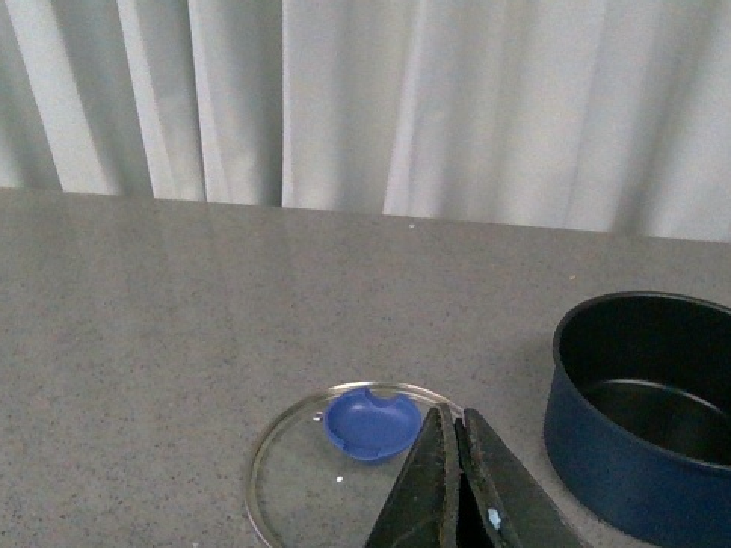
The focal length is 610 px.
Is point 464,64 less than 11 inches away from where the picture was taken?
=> no
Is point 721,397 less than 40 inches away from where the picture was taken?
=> yes
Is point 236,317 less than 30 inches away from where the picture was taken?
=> yes
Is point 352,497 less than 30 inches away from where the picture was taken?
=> yes
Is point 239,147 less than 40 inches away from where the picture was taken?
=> yes
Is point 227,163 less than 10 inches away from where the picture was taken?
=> no
